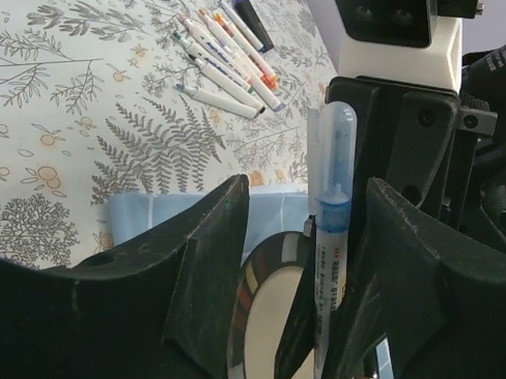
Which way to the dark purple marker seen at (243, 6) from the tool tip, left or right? Left
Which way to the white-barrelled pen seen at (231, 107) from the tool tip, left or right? Left
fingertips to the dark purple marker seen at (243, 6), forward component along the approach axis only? 395 mm
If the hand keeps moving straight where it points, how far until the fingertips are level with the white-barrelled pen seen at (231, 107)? 223 mm
